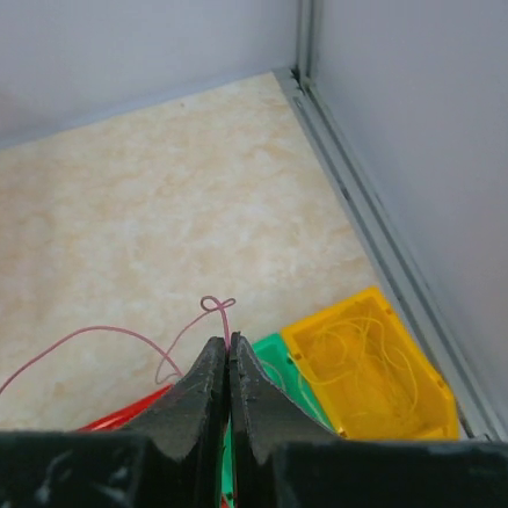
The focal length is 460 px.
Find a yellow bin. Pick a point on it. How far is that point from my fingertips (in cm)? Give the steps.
Where the fingertips would meet: at (228, 344), depth ≈ 14.9 cm
Yellow bin: at (377, 389), depth ≈ 52.6 cm
Forward = object depth − fingertip depth = 52.6 − 14.9 = 37.7 cm
Right of the fingertips ≈ 16.3 cm
Down from the fingertips ≈ 10.4 cm
Distance = √(forward² + right² + down²) = √(37.7² + 16.3² + 10.4²) = 42.4 cm
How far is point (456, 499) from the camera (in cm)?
3.1
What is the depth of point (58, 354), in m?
0.58
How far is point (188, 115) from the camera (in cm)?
74.1
